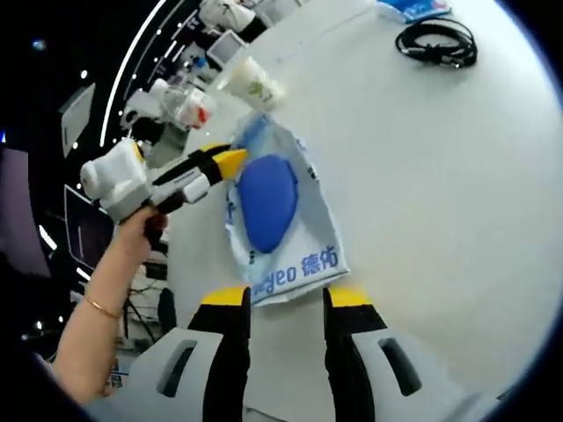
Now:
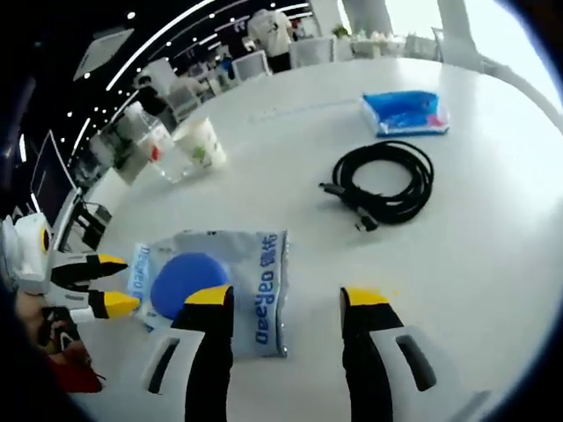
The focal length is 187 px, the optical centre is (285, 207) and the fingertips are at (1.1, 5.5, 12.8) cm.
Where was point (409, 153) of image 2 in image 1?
[441, 26]
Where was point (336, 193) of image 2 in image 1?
[418, 55]
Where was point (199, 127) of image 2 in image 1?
[246, 62]
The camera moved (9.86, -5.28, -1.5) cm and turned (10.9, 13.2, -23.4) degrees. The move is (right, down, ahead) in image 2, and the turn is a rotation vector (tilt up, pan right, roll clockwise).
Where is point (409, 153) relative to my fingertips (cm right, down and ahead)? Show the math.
Same point in image 1: (441, 26)
Lens distortion: too large to triangulate
Depth by eye ≈ 16.9 cm
Right of the camera ≈ 13.9 cm
Down from the camera ≈ -6.1 cm
From the fingertips = (right, down, depth) - fingertips = (13.9, -6.1, 16.9) - (1.1, 5.5, 12.8) = (12.8, -11.6, 4.1) cm
Is that point where the fingertips would close? no
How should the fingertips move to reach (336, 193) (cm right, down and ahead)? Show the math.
Same point in image 1: (418, 55)
Lens distortion: too large to triangulate
Depth by eye ≈ 15.9 cm
Right of the camera ≈ 4.5 cm
Down from the camera ≈ -1.2 cm
From the fingertips = (right, down, depth) - fingertips = (4.5, -1.2, 15.9) - (1.1, 5.5, 12.8) = (3.4, -6.7, 3.1) cm
Is that point where the fingertips would close? no
